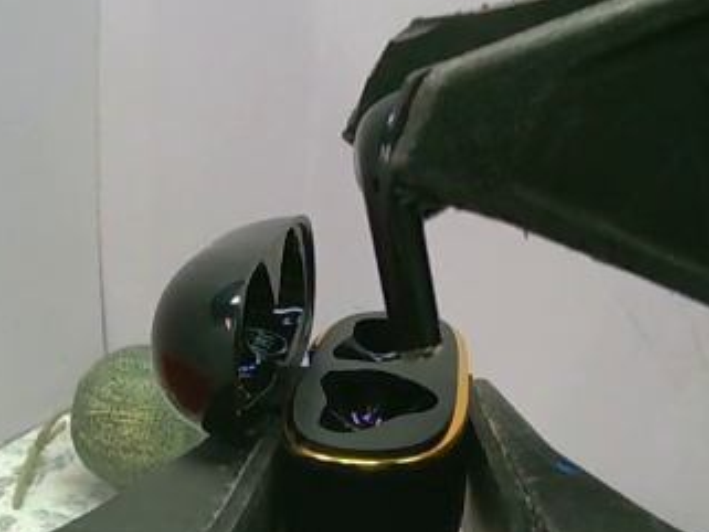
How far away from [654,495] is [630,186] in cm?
67.2

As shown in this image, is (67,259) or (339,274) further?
(67,259)

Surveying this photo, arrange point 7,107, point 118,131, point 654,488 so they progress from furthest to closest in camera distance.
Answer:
1. point 118,131
2. point 7,107
3. point 654,488

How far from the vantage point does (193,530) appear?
0.081 m

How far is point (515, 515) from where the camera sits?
0.281 ft

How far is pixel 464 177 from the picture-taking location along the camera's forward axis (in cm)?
9.3

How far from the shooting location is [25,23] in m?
0.771

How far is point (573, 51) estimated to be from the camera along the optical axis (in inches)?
3.63

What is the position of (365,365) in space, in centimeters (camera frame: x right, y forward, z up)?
(0.2, 12.4, -1.4)

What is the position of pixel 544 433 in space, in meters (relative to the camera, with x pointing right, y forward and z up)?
(0.163, 0.731, -0.143)

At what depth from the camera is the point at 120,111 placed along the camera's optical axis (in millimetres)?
853

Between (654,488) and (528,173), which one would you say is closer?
(528,173)

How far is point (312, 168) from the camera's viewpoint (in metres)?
0.769

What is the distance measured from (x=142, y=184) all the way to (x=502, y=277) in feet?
1.232

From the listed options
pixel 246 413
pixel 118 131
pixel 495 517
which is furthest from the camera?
pixel 118 131

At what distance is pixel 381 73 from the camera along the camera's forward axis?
0.109 metres

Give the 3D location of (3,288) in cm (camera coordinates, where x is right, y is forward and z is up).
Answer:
(-32.4, 81.3, -2.1)

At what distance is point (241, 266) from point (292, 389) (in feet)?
0.064

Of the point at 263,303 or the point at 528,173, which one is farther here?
the point at 263,303

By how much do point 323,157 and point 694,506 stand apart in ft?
1.399

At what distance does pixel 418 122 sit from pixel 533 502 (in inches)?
1.63

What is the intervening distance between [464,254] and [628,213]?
62.8cm

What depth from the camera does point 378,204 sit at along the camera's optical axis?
0.100 metres
